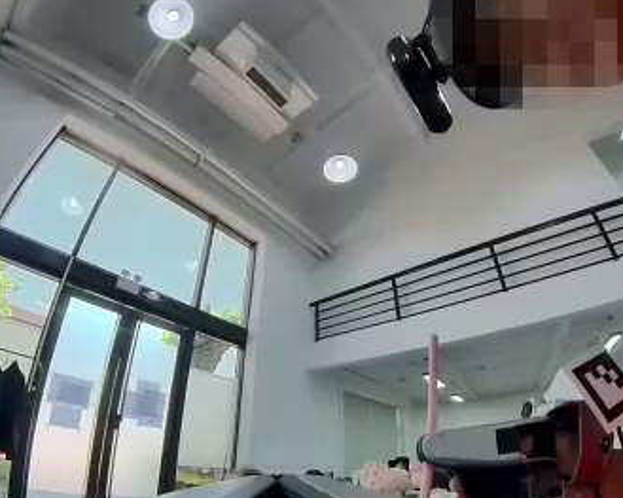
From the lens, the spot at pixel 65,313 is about 2.31 m away.
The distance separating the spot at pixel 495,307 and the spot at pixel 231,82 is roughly 4.50 m.
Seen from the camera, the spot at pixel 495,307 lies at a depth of 3.48 m.
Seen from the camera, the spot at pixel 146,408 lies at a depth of 2.53 m.
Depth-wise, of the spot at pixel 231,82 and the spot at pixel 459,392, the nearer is the spot at pixel 231,82.
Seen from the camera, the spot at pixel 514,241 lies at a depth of 3.84 m.
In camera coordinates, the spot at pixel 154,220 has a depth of 3.81 m.
